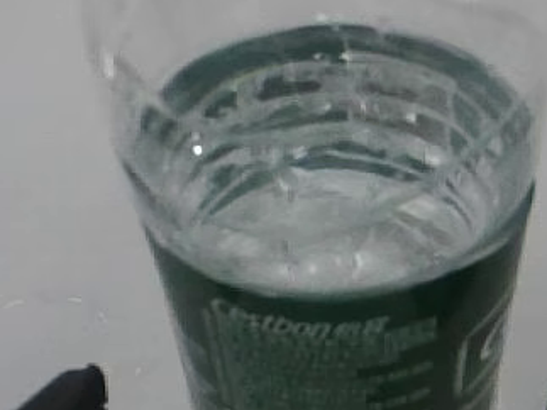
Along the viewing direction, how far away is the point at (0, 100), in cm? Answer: About 27.0 cm
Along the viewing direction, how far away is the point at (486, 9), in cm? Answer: About 28.5 cm
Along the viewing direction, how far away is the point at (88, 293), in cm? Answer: About 21.1 cm
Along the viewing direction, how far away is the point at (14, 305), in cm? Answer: About 21.0 cm
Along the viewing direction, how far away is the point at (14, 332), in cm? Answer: About 20.4 cm
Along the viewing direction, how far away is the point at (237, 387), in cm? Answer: About 12.2 cm
